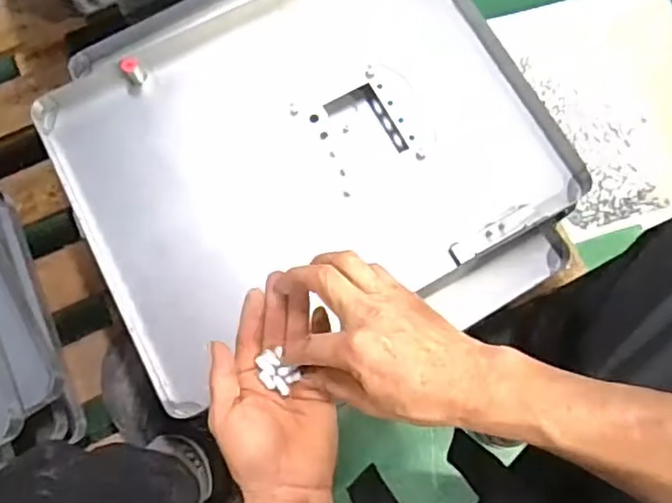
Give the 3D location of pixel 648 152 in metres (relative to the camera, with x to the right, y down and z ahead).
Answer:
(0.489, -0.156, 0.990)

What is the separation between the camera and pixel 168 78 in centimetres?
66.7

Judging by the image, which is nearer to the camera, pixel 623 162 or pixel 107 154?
pixel 107 154

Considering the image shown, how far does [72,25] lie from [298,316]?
0.67 metres

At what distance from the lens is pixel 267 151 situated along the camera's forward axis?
2.145 feet

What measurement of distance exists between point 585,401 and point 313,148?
0.38m

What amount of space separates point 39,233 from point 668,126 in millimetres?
928

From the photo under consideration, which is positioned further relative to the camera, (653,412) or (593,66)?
(593,66)

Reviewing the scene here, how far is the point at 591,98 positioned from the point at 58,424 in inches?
34.27

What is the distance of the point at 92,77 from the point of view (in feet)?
2.17

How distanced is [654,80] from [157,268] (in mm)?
791

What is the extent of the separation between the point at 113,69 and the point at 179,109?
0.273 feet

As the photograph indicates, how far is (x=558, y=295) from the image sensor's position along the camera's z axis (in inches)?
30.51

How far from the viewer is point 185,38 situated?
67.9 cm

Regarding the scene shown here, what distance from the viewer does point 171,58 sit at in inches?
26.48

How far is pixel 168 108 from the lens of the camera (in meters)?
0.66

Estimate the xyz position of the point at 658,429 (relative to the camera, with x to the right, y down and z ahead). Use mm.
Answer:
(181, 99, 366)

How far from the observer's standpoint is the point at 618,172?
3.259ft

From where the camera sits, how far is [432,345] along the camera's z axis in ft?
1.36

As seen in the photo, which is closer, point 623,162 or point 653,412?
point 653,412

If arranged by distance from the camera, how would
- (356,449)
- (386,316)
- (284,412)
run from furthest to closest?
(356,449), (284,412), (386,316)

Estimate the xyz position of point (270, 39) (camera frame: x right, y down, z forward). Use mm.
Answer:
(-72, -230, 675)

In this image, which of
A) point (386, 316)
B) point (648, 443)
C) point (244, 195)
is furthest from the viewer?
point (244, 195)
